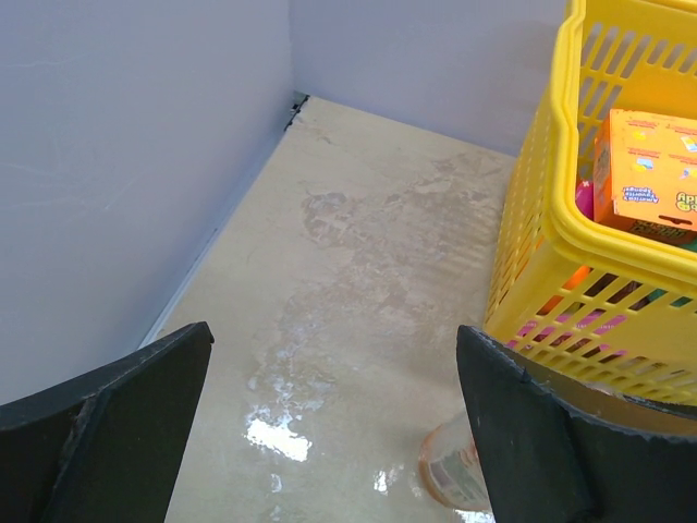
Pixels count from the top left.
how far is the spot at pixel column 37, row 254 from the spot at pixel column 376, row 148 in real life
Give it in centimetres. Leave out the unit.
Answer: 41.1
Is the spot at pixel column 376, row 148 less than 100 centimeters from the camera?
Answer: Yep
Is the spot at pixel column 290, row 141 in front of the spot at pixel column 212, row 233, as seen from the camera?
Answer: Nope
For this image, determine the depth of the spot at pixel column 549, row 247. Give it in centimetres. Leave out the unit.
Answer: 26.3
Who's farther from the camera here, the spot at pixel column 37, row 254 or the spot at pixel column 506, row 398?
Answer: spot at pixel column 37, row 254
